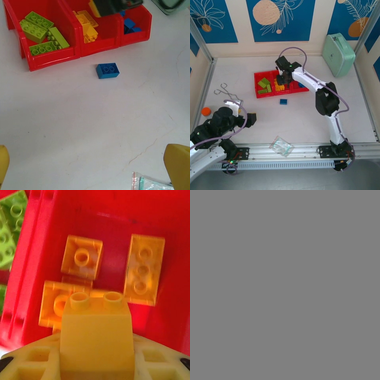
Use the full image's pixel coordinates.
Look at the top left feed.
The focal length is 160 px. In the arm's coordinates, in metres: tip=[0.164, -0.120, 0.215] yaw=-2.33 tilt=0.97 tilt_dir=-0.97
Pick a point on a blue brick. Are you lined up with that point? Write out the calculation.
Blue brick: pixel (107, 70)
Where the gripper would land if lowered straight down: (51, 169)
Offset right in the image ≈ 0.109 m
Offset up in the image ≈ 0.210 m
Image right, in the arm's axes = (cos(yaw), sin(yaw)) = (cos(-2.33), sin(-2.33)) = (-0.688, -0.725)
Image up, in the arm's axes = (-sin(yaw), cos(yaw)) = (0.725, -0.688)
Move = offset right * image right + offset up * image up = 0.109 * (-0.688, -0.725) + 0.210 * (0.725, -0.688) = (0.077, -0.224) m
Goal = tip + move = (0.164, -0.120) + (0.077, -0.224) = (0.241, -0.344) m
Length of the move = sqrt(0.077^2 + (-0.224)^2) = 0.237 m
Lined up (within 0.02 m)? 0.237 >= 0.02, so no
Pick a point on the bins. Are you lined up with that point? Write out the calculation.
Bins: pixel (55, 61)
Where the gripper would land if lowered straight down: (51, 169)
Offset right in the image ≈ -0.014 m (as if seen from straight overhead; perspective puts the point's pixel right of the landing spot)
Offset up in the image ≈ 0.203 m
Image right, in the arm's axes = (cos(yaw), sin(yaw)) = (cos(-2.33), sin(-2.33)) = (-0.688, -0.725)
Image up, in the arm's axes = (-sin(yaw), cos(yaw)) = (0.725, -0.688)
Move = offset right * image right + offset up * image up = -0.014 * (-0.688, -0.725) + 0.203 * (0.725, -0.688) = (0.157, -0.130) m
Goal = tip + move = (0.164, -0.120) + (0.157, -0.130) = (0.321, -0.250) m
Length of the move = sqrt(0.157^2 + (-0.130)^2) = 0.204 m
Lined up (within 0.02 m)? 0.204 >= 0.02, so no
